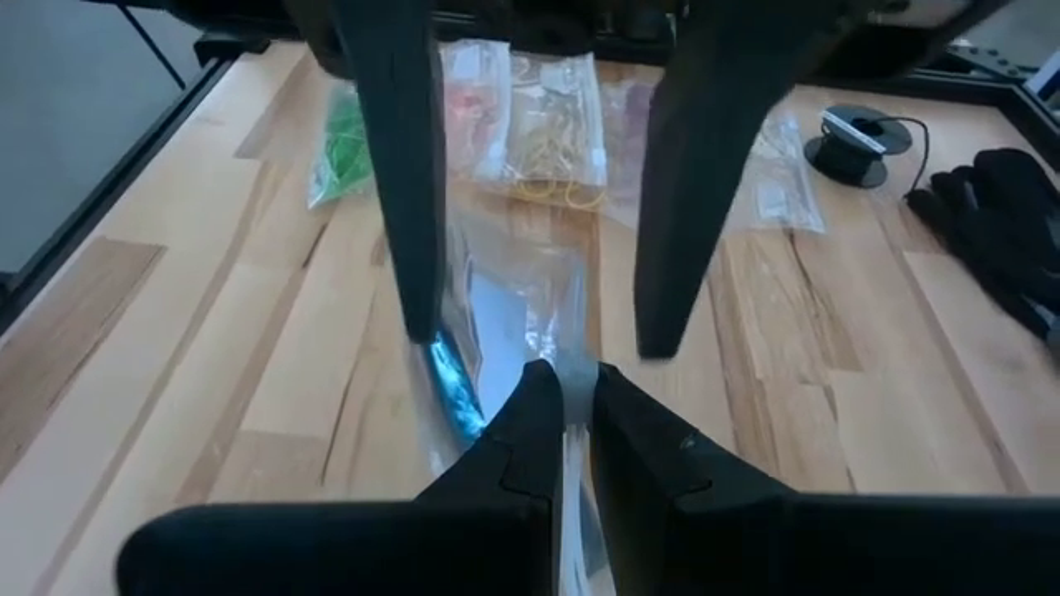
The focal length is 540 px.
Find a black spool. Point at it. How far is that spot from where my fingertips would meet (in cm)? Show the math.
Where the fingertips would meet: pixel (577, 389), depth ~ 10.9 cm
Black spool: pixel (840, 156), depth ~ 42.2 cm
Ahead = object depth - fingertip depth = 42.2 - 10.9 = 31.3 cm
Right of the fingertips ~ 23.9 cm
Down from the fingertips ~ -13.0 cm
Distance = sqrt(ahead**2 + right**2 + down**2) = sqrt(31.3**2 + 23.9**2 + (-13.0)**2) = 41.5 cm
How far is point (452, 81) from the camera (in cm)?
42.8
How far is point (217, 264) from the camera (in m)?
0.321
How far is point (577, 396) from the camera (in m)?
0.098
